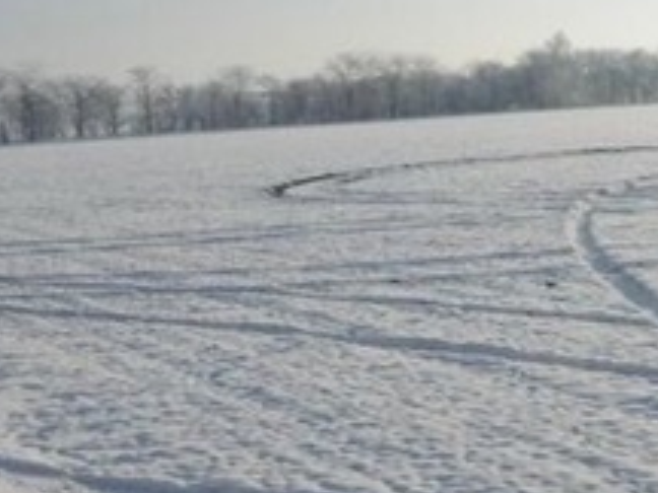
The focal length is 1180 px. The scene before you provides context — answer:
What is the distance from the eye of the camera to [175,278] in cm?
2022

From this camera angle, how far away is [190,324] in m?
16.1

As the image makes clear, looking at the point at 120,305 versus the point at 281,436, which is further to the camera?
the point at 120,305

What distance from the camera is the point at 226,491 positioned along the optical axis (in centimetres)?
901

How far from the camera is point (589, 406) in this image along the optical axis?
1061 centimetres

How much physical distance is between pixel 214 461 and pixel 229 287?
9167 millimetres

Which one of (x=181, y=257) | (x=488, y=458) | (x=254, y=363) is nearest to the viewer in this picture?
(x=488, y=458)

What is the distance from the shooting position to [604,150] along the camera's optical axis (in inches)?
1921

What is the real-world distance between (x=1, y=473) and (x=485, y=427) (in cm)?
402

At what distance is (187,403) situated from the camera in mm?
11741

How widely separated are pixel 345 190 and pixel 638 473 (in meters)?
27.4

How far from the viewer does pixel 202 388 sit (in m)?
12.4

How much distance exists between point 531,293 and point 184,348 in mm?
5041

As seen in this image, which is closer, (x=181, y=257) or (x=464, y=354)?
(x=464, y=354)

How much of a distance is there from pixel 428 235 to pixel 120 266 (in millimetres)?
6045

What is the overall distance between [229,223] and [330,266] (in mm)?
8479

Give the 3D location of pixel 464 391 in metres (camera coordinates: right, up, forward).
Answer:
(1.32, -1.39, 11.48)

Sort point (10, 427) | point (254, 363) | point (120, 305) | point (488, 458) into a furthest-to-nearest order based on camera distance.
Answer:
1. point (120, 305)
2. point (254, 363)
3. point (10, 427)
4. point (488, 458)

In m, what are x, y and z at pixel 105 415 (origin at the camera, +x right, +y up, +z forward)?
(-2.14, -1.61, 11.46)

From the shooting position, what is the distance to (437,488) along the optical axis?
8693mm

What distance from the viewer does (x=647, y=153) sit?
45.4 metres

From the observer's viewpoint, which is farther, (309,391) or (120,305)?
(120,305)

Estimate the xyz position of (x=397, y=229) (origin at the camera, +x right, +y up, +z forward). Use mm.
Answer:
(1452, 362, 24905)
